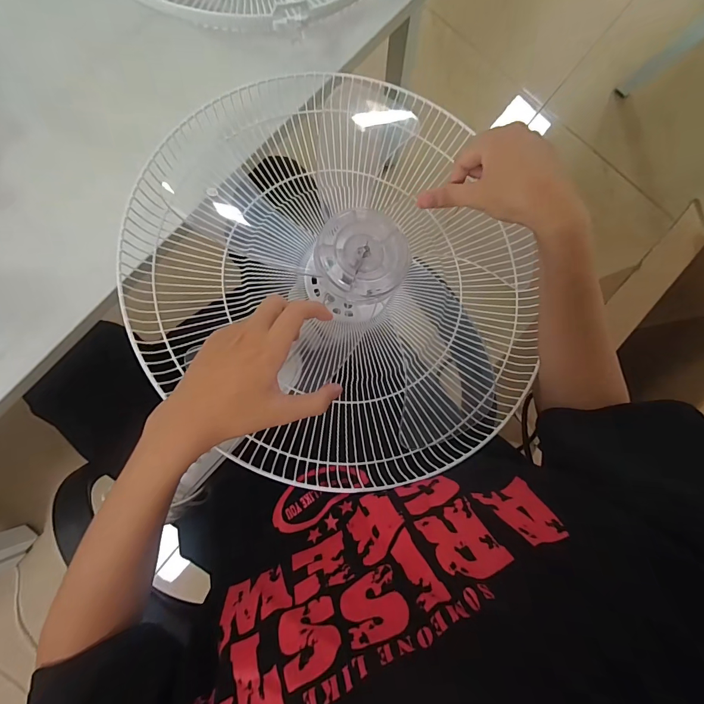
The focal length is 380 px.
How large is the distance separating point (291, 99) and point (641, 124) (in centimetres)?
162.3

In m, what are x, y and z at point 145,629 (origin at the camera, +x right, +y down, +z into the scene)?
(-0.174, 0.232, 0.316)

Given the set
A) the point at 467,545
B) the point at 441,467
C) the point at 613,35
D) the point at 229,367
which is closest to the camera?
the point at 467,545

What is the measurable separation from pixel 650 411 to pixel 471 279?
0.241m

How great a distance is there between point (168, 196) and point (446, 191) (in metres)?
0.279

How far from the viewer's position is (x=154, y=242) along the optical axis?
37.6 cm

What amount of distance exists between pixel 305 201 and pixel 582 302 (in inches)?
12.33

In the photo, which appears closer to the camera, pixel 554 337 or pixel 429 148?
pixel 554 337

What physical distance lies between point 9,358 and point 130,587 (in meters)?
0.279

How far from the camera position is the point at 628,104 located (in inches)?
55.73

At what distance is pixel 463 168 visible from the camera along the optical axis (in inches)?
14.50

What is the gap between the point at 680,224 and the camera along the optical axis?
2.400 feet

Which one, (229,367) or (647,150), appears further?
(647,150)

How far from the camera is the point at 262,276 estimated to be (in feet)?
1.363

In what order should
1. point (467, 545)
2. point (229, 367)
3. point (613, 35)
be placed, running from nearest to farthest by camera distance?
point (467, 545) → point (229, 367) → point (613, 35)

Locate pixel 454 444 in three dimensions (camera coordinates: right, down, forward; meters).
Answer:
(0.106, 0.096, 0.390)

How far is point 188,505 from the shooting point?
468 mm

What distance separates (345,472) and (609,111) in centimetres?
183.8

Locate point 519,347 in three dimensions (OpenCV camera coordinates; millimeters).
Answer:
(192, -5, 432)

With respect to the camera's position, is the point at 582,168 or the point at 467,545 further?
the point at 582,168

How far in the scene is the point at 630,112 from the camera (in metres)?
1.424

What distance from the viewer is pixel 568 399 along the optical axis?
379 mm

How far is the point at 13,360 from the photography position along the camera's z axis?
40.1 centimetres
